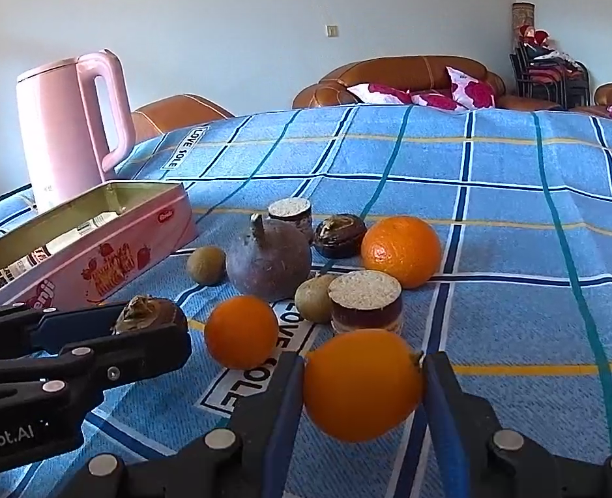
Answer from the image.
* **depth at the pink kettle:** 46 centimeters
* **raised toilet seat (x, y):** no raised toilet seat in this image
